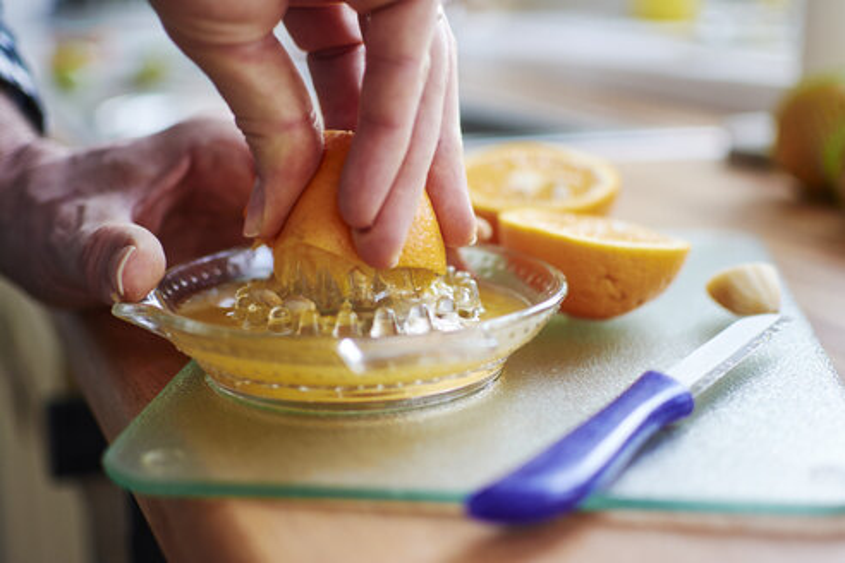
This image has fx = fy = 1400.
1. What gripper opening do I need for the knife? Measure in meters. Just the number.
0.016
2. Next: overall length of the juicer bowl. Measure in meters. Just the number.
0.145
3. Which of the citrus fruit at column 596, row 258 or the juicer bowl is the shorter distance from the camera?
juicer bowl
